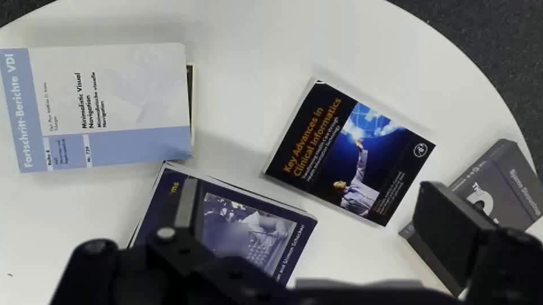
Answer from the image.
Does the camera see the round white desk near 241,4 from a shorter distance than the dark grey book near 515,186?
A: No
B: Yes
B
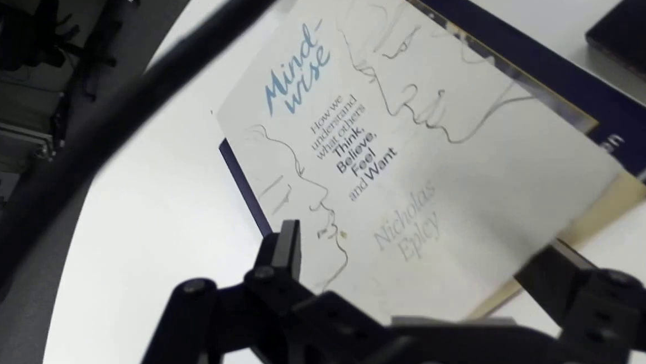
Does the camera see point 54,344 from a shorter distance than the dark blue book near 584,98?
A: No
B: Yes
A
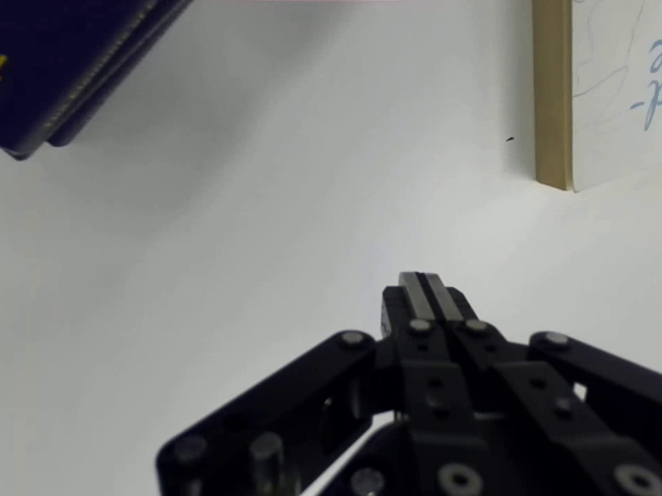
Does the camera see point 324,233 from a shorter distance than point 644,306?
A: No
B: Yes
B
